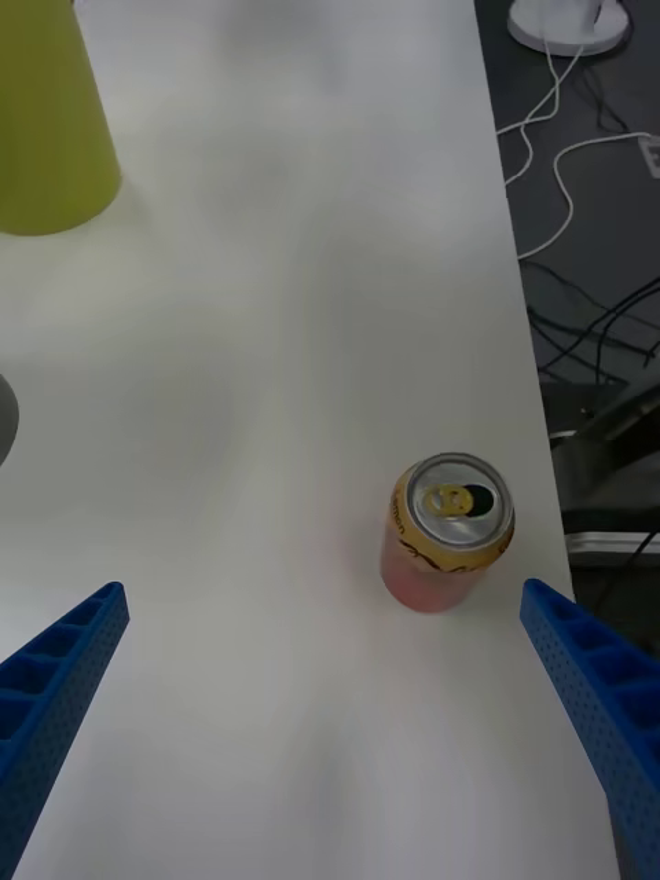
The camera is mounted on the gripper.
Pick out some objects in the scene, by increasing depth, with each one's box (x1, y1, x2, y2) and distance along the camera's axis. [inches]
- pink soda can: [381, 452, 514, 613], 10.7 in
- yellow-green cylinder: [0, 0, 121, 235], 20.4 in
- black cable: [591, 531, 659, 616], 32.5 in
- black cable: [527, 307, 649, 358], 55.8 in
- black cable: [542, 276, 660, 368], 58.4 in
- black cable: [521, 258, 660, 331], 61.9 in
- black cable: [573, 62, 631, 135], 75.1 in
- white cable: [496, 41, 584, 187], 75.7 in
- white round stand base: [507, 0, 630, 56], 84.7 in

